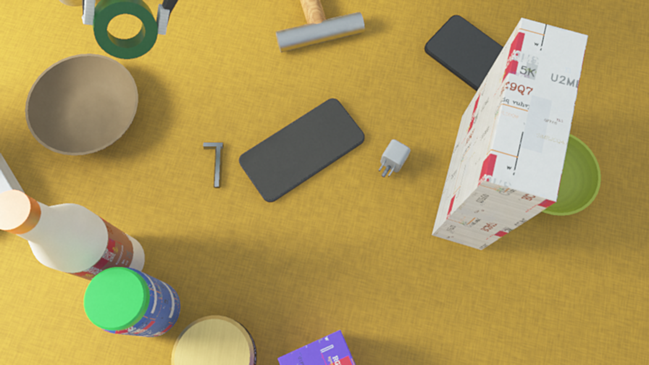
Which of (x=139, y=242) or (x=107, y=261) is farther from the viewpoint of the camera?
(x=139, y=242)

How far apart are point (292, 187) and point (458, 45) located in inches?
11.11

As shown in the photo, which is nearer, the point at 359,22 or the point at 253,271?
the point at 253,271

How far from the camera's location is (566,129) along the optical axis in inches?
17.78

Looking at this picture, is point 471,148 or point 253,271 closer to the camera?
point 471,148

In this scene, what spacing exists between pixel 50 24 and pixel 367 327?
0.556m

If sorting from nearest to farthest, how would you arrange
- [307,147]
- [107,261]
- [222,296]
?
1. [107,261]
2. [222,296]
3. [307,147]

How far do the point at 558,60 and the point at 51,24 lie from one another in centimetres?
61.6

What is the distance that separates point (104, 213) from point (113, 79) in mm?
167

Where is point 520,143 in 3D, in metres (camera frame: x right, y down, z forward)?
(0.159, -0.032, 0.448)

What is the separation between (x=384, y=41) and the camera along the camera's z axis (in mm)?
715

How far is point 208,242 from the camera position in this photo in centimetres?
63.4

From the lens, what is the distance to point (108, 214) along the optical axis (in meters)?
0.643

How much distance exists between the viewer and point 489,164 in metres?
0.442

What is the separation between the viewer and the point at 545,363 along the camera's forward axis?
0.598m

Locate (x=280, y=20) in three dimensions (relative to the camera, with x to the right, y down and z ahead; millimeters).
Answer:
(-57, -212, 723)

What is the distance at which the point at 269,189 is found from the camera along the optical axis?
645mm

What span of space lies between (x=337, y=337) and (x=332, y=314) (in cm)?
8.1

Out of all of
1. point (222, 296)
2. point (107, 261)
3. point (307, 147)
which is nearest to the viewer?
point (107, 261)

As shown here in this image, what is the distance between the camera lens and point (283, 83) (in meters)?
0.695

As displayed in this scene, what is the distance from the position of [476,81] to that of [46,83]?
0.525m

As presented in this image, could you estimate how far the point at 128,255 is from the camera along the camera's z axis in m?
0.574

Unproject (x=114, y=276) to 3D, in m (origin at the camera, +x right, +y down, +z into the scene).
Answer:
(-0.190, 0.084, 0.497)
